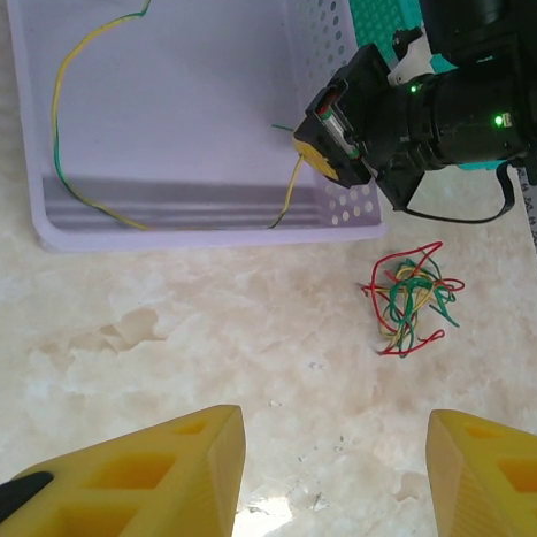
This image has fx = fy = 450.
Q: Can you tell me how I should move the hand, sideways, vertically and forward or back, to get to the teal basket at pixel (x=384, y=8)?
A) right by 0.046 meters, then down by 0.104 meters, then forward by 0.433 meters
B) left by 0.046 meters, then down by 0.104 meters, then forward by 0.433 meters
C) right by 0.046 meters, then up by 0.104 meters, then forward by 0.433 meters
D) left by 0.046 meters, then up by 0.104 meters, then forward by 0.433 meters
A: C)
